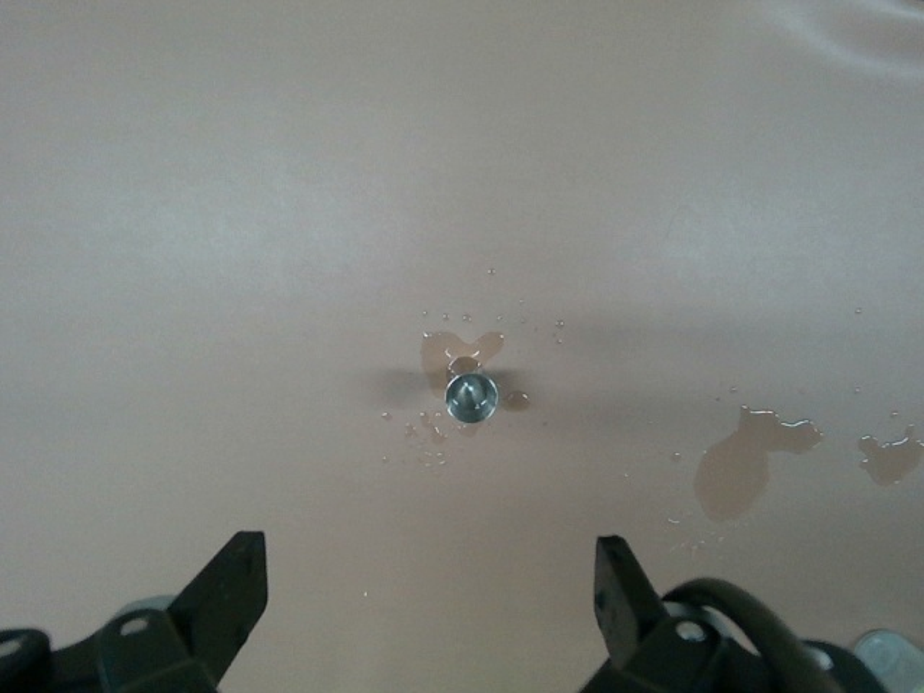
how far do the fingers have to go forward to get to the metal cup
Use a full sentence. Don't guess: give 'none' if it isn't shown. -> The forward distance from the fingertips along the gripper's pointing direction to the metal cup is 35.6 centimetres.
